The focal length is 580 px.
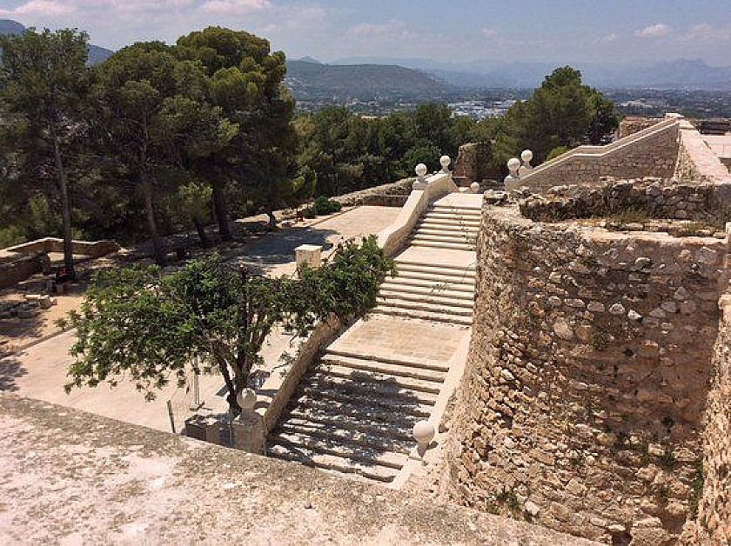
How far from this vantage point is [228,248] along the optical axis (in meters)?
20.3

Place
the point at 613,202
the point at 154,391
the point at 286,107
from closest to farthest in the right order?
the point at 613,202 < the point at 154,391 < the point at 286,107

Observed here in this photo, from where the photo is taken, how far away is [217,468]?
2.67 metres

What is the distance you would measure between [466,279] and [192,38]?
1448 centimetres

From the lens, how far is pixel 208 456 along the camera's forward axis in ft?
9.04

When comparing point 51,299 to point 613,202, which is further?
point 51,299

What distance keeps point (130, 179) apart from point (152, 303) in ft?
38.1

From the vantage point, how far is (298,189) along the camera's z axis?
907 inches

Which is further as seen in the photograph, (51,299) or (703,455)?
(51,299)

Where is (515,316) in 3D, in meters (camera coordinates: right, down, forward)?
(1.45, 0.42, 5.61)

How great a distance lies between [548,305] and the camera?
17.4 feet

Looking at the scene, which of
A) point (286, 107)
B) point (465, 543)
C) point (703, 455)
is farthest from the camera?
point (286, 107)

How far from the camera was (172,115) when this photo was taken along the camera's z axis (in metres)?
17.5

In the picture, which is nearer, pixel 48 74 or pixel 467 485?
pixel 467 485

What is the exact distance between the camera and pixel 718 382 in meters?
4.48

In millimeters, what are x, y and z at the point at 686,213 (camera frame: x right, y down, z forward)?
(4051, -753, 7336)

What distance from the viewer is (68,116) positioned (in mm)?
17266

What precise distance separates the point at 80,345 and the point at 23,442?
5971mm

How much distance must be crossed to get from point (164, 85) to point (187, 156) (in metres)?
2.28

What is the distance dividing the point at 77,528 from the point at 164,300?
682cm

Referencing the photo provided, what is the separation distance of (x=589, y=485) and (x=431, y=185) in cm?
1370

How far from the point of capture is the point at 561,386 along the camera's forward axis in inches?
209

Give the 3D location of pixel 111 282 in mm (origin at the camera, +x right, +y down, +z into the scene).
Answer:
(-4130, 163, 9453)
